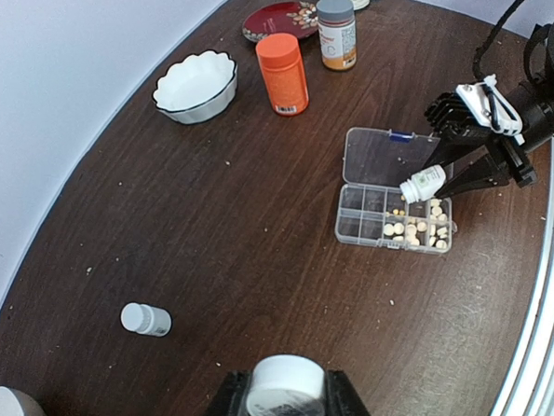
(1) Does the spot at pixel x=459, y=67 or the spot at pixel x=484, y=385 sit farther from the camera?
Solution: spot at pixel x=459, y=67
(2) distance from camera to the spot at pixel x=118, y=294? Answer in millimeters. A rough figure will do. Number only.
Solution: 365
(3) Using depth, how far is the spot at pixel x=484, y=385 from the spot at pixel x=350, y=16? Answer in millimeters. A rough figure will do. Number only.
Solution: 472
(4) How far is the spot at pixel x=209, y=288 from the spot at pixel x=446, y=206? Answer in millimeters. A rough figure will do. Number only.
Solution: 287
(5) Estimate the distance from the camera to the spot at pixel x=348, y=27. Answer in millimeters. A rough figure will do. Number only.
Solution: 378
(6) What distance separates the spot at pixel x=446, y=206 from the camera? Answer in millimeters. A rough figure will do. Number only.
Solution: 320
